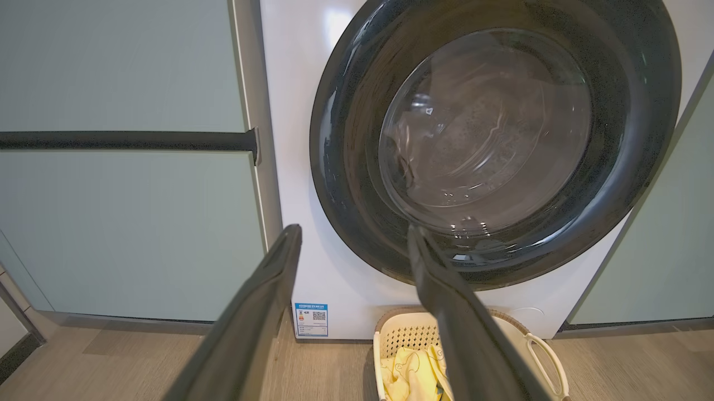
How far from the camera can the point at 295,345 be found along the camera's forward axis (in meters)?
0.636

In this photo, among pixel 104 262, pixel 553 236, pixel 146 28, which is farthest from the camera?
pixel 104 262

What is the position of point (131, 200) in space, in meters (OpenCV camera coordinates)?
(-0.361, 0.007, 0.434)

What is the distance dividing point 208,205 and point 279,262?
16.24 inches

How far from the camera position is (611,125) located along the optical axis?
1.134 ft

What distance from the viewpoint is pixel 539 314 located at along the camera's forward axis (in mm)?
568

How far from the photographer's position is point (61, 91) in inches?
13.76

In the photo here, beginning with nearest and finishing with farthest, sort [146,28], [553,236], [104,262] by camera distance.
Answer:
[146,28]
[553,236]
[104,262]

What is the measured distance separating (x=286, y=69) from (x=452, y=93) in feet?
0.713

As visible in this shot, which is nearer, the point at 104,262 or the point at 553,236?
the point at 553,236

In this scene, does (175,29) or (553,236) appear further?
(553,236)

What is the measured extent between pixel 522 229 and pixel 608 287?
0.978ft

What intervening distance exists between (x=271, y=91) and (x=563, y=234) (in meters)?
0.472

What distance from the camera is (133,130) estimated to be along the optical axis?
378mm

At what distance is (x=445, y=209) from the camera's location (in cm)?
45.0

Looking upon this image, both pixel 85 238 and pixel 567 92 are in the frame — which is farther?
pixel 85 238

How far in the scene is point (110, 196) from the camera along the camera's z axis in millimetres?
431

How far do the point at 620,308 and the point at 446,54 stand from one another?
26.28 inches

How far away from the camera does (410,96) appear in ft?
1.195

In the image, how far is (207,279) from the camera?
52.1cm

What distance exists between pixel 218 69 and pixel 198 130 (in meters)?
0.091

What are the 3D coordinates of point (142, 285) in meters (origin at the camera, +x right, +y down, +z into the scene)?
(-0.421, 0.178, 0.531)

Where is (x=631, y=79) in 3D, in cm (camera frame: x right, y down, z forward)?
(33.6, -14.2, 31.4)
